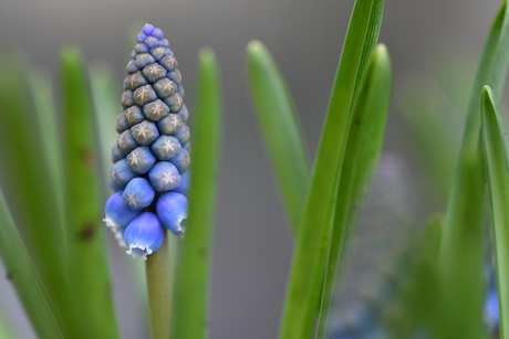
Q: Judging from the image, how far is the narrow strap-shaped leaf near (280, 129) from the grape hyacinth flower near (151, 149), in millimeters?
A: 31 mm
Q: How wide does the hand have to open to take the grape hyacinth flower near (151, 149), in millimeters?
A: 9 mm
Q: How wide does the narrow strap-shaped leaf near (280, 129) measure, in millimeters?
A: 6 mm
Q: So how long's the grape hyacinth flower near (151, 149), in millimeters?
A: 28 mm
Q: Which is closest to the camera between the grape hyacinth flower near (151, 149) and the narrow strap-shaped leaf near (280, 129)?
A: The grape hyacinth flower
